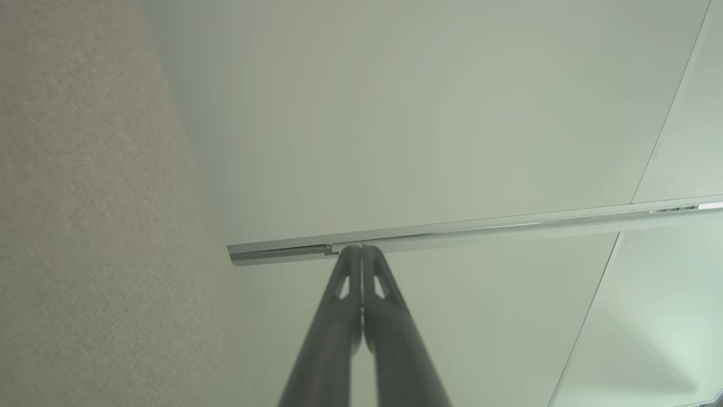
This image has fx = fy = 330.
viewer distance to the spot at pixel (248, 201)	0.734 meters
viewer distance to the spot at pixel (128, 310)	0.227 meters
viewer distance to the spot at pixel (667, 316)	1.048 meters
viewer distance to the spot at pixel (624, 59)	0.663 meters
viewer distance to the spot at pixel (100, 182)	0.225 meters
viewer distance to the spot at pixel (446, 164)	0.750 meters
